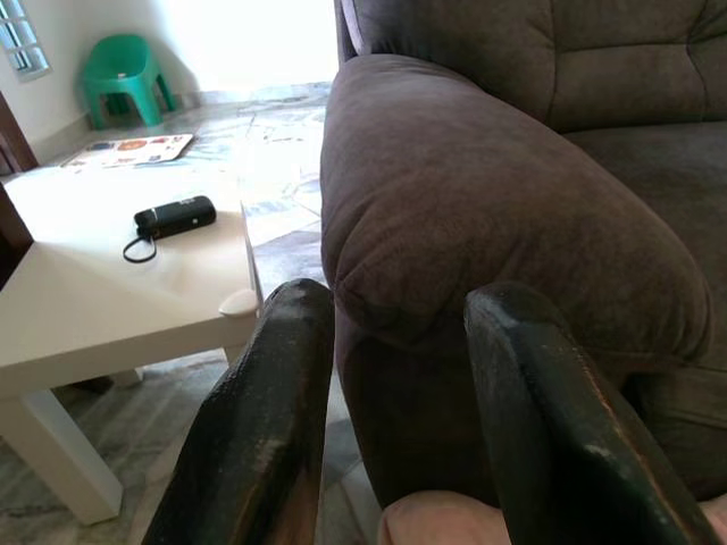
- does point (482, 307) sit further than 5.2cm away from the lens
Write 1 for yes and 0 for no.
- 1
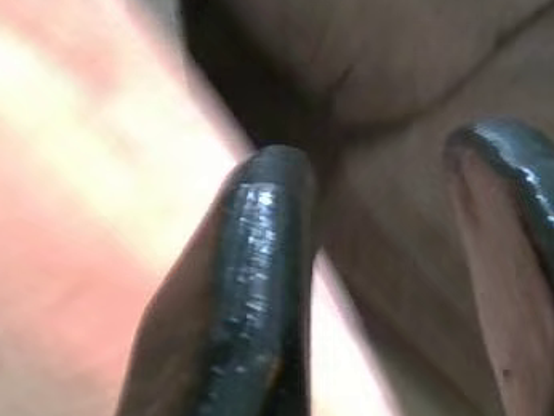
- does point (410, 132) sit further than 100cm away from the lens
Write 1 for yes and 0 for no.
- 0
